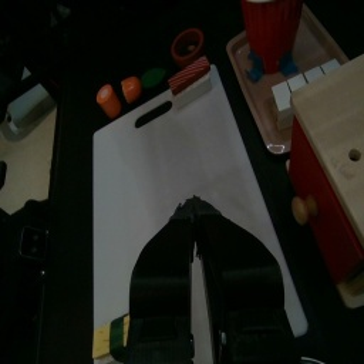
the white sheet near (185, 164) vs the bowl near (189, 47) closest - The white sheet.
distance camera to the point at (292, 299) - 256 millimetres.
closest to lens, the point at (195, 172) or the point at (33, 175) - The point at (195, 172).
distance from camera to the point at (174, 141) - 406 millimetres.
front-most of the point at (276, 134), the point at (50, 221) - The point at (276, 134).
distance from camera to the point at (178, 121) - 421 millimetres.
